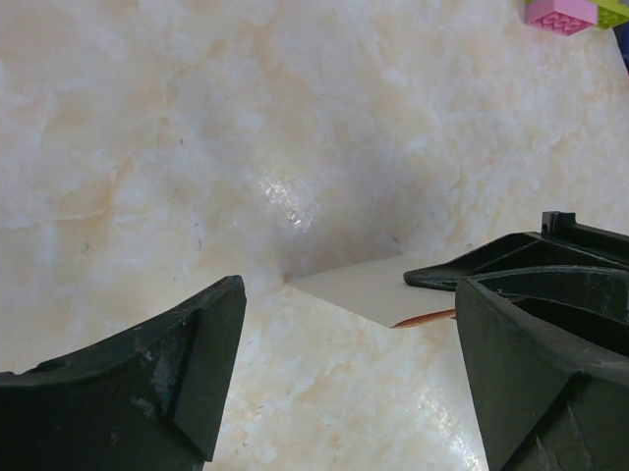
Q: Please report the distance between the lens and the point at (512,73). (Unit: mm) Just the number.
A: 396
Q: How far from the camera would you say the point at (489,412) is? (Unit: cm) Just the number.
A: 10.8
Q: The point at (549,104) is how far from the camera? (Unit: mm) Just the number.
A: 419
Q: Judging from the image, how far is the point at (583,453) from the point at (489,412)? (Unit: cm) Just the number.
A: 4.5
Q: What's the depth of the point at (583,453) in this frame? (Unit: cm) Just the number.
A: 6.4
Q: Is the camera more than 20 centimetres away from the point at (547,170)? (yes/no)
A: Yes.
